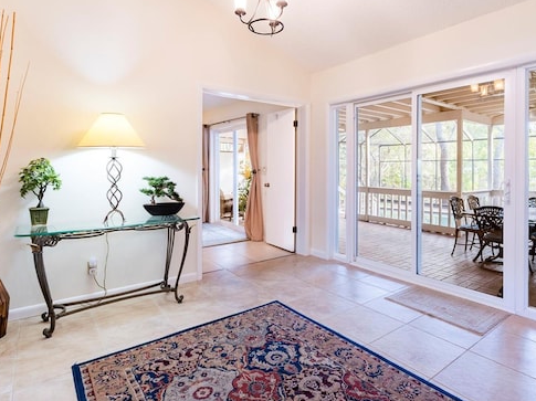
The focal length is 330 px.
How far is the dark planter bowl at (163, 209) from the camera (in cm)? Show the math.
Edges: (143, 207), (184, 205)
Physical size ≈ 38.9 cm
Size in pixels = √((184 - 143)² + (207 - 205)²) = 41 px
Depth = focal length × physical size / size in pixels = 330 × 38.9 / 41 = 313.1 cm
